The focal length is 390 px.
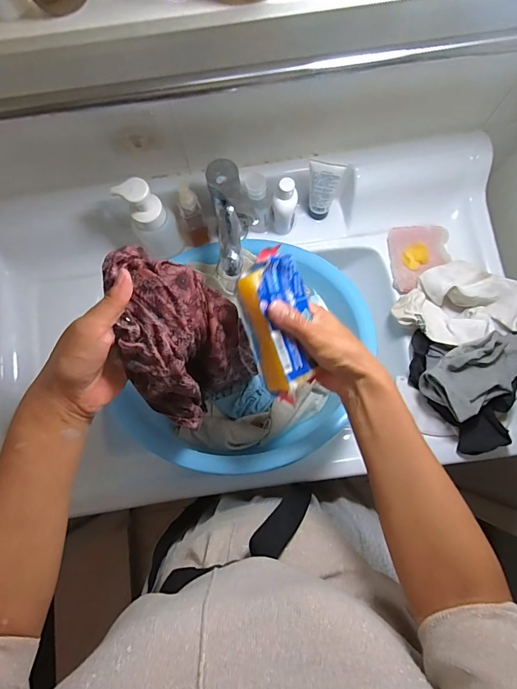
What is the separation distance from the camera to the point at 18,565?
295mm

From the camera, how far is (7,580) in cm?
29.1

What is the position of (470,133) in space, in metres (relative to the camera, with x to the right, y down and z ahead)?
(0.325, -0.324, 0.592)

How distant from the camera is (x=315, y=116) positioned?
1.811ft

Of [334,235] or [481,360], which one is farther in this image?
[334,235]

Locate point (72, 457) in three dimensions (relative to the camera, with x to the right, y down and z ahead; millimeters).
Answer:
(-156, 95, 323)

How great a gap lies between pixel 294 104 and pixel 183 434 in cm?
48.5

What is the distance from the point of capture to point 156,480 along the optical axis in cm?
57.9

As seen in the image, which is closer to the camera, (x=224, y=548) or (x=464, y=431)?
(x=224, y=548)

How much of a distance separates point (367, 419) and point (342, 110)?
0.446 meters

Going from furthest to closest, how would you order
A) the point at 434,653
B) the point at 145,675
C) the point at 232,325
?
the point at 232,325 > the point at 434,653 > the point at 145,675

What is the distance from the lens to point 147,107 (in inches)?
18.38

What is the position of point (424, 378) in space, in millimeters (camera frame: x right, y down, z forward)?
(240, 49, 556)

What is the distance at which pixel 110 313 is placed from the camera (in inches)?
11.61

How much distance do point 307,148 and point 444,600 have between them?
0.583 metres

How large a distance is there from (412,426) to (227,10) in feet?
1.181

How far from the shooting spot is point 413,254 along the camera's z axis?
2.071ft

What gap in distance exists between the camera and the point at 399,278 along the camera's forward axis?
0.625 m

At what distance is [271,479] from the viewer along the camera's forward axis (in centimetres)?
55.6

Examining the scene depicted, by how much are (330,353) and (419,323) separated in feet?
0.907

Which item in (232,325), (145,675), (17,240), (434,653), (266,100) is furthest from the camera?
(17,240)

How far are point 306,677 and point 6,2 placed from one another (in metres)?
0.457
